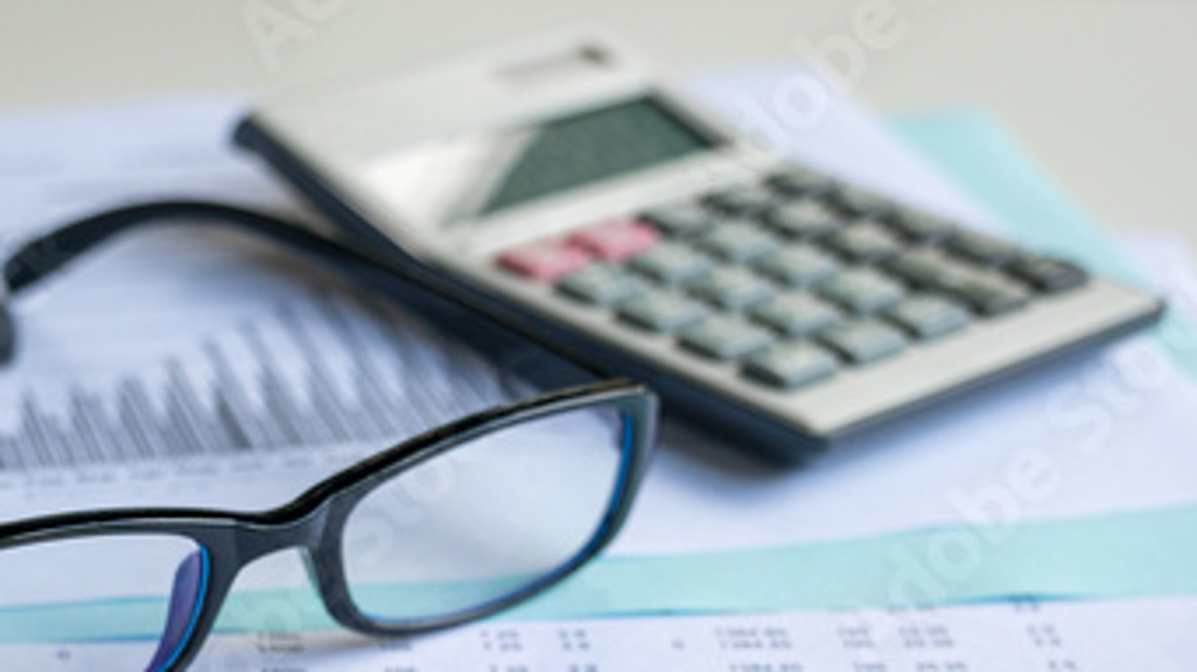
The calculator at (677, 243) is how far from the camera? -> About 56.7 cm.
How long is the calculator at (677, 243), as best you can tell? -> around 16.2 cm
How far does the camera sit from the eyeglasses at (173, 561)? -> Around 46.4 cm.
